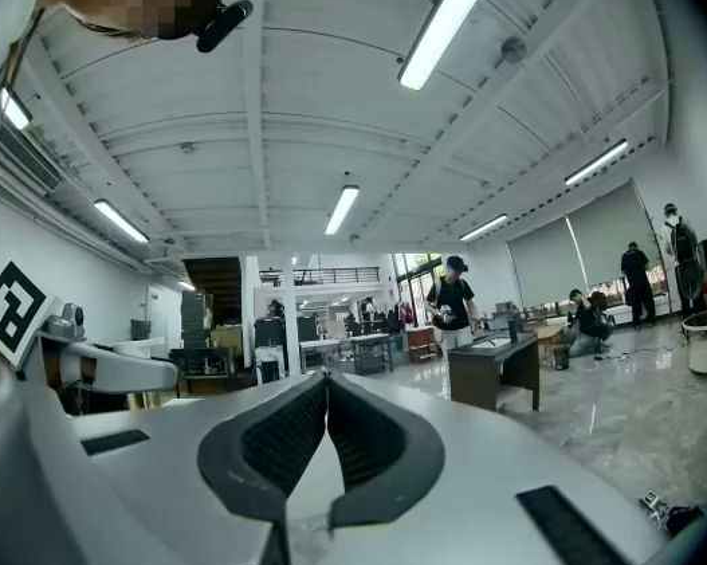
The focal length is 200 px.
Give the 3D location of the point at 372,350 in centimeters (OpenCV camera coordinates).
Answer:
(42.2, 148.6, 431.8)

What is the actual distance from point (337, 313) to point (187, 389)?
3965mm

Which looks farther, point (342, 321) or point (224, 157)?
point (342, 321)

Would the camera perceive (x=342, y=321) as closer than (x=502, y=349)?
No

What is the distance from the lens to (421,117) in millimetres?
1634

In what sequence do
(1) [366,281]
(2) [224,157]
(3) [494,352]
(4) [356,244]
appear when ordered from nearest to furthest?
(3) [494,352] → (2) [224,157] → (4) [356,244] → (1) [366,281]

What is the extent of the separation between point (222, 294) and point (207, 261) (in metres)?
0.882

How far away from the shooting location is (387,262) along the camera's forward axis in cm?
594.0

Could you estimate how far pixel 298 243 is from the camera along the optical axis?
4095 millimetres

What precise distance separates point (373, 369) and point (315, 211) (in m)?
3.377

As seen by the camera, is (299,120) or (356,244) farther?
(356,244)

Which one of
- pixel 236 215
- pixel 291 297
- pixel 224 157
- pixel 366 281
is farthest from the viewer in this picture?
pixel 366 281

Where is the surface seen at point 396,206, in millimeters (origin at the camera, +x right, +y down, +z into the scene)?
(659, -1140, 2917)

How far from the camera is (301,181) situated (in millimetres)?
2380

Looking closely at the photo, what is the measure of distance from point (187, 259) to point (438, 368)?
19.010 feet

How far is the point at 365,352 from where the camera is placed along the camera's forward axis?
4.252 metres

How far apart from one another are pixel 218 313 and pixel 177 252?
5.552ft

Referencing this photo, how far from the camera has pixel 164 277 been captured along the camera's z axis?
14.050 feet

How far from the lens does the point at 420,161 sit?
225.8 cm

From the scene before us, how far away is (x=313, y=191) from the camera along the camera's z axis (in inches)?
103.26

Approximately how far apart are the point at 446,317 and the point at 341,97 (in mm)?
2303

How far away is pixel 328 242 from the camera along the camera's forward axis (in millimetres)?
4356

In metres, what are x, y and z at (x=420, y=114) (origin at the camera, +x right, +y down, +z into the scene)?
(0.699, -1.620, 1.601)
